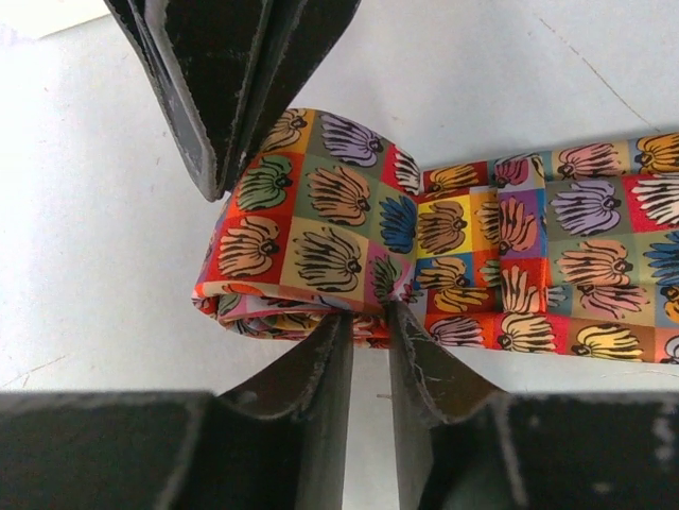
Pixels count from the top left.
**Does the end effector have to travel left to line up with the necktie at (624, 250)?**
No.

